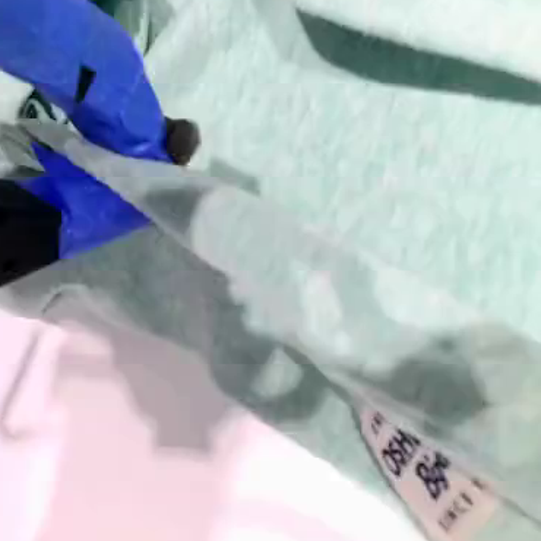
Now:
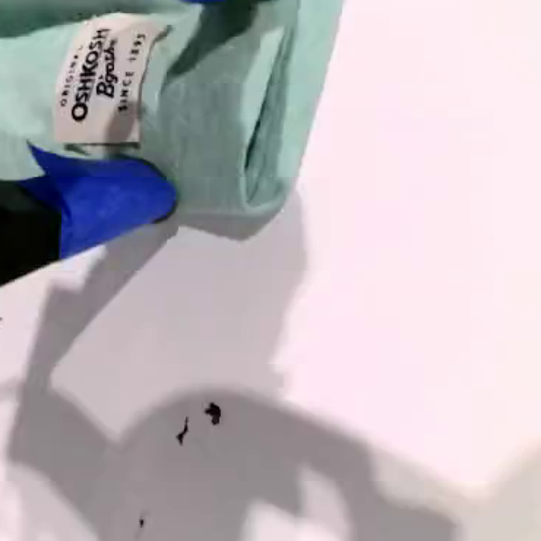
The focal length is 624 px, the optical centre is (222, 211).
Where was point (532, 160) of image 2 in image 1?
out of view
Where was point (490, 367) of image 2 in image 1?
out of view
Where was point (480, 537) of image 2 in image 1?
out of view
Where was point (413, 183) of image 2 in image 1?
out of view
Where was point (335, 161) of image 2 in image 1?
out of view
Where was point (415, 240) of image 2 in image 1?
out of view
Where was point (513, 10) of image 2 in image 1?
out of view
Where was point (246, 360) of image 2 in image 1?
out of view
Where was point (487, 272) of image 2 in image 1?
out of view
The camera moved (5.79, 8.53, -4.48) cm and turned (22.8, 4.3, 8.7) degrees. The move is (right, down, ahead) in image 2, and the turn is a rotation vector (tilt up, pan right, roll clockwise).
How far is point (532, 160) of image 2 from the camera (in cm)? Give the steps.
In image 1: out of view, so can't triangulate
Depth by eye ~ 8.8 cm
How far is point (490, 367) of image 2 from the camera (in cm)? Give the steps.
In image 1: out of view, so can't triangulate
Depth by eye ~ 8.6 cm
